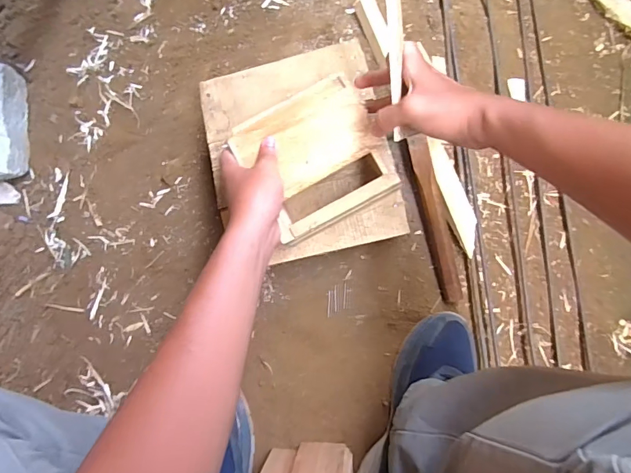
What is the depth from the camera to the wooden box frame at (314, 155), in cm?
48.5
